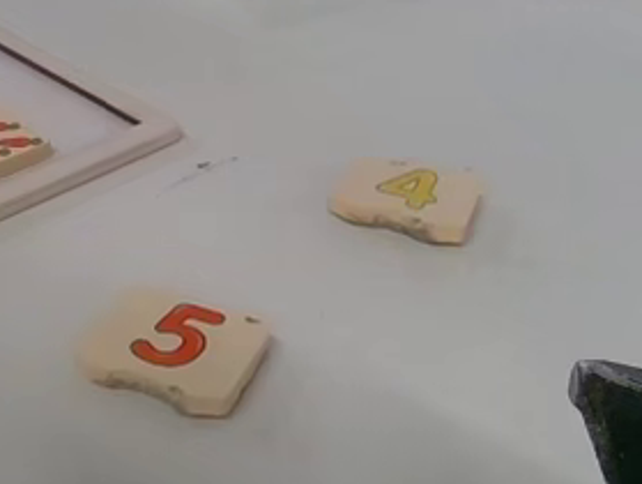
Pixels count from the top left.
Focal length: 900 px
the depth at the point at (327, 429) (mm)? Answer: Around 179 mm
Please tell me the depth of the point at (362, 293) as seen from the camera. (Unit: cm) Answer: Around 21.6 cm
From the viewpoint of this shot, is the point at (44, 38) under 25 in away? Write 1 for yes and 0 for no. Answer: 1
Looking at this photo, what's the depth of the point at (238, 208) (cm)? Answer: Around 24.0 cm
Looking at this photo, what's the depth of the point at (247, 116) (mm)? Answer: Around 281 mm
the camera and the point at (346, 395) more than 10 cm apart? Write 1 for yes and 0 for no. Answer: 1
